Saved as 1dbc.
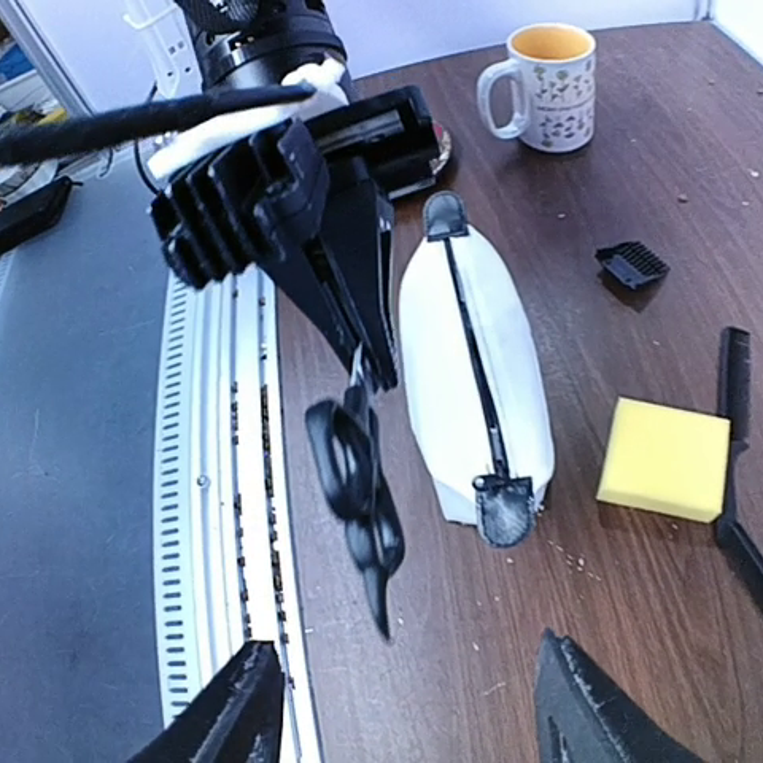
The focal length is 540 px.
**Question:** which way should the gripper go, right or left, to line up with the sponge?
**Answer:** Right.

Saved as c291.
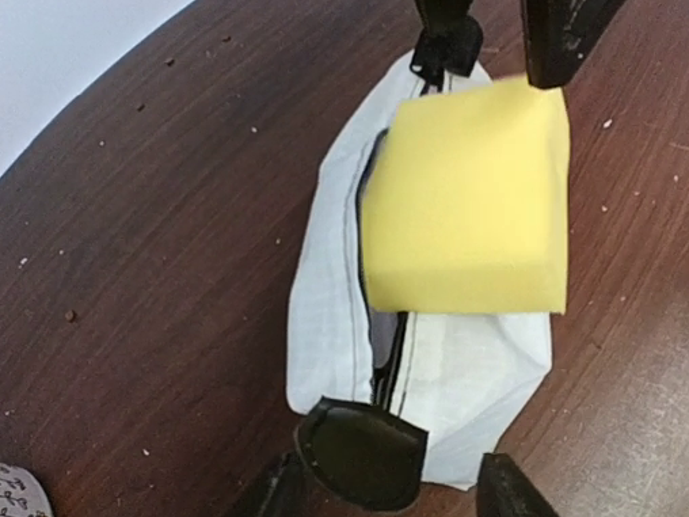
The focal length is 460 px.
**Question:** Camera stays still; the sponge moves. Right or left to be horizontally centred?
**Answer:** Left.

